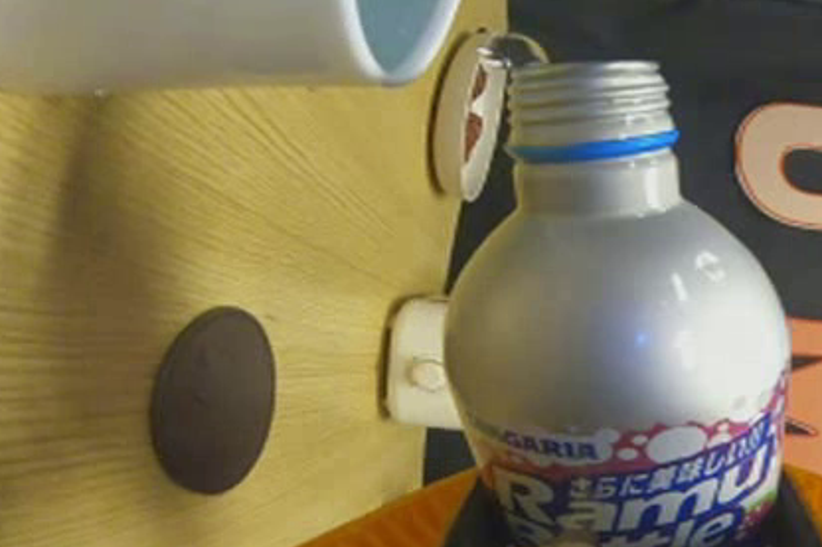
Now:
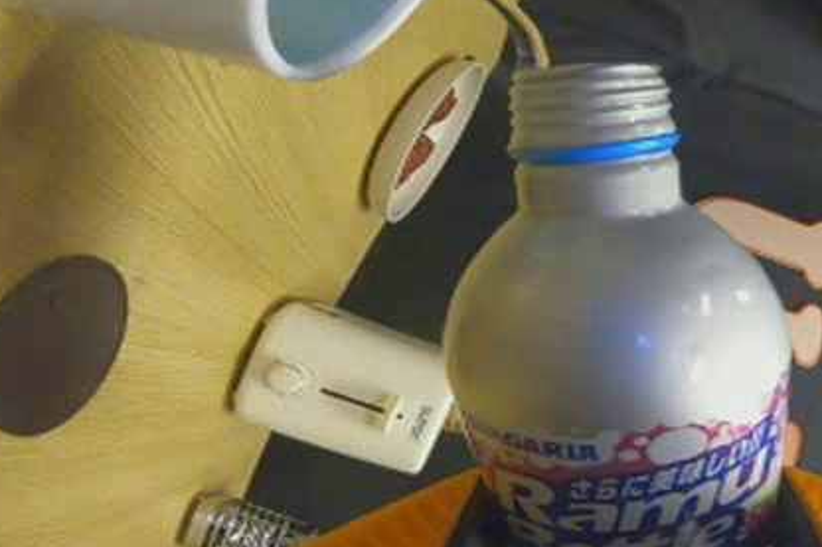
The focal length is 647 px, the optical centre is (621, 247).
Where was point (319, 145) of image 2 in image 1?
[379, 144]
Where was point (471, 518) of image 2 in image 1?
on the gripper
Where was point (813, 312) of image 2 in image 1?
out of view
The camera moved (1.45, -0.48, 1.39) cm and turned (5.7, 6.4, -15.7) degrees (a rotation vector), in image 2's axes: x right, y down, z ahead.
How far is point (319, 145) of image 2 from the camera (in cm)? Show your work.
Same point in image 1: (379, 144)
Lens distortion: too large to triangulate
Depth ≈ 41.2 cm
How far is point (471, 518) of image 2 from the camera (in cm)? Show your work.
Same point in image 1: it moves with the camera, so can't triangulate
Depth ≈ 11.7 cm
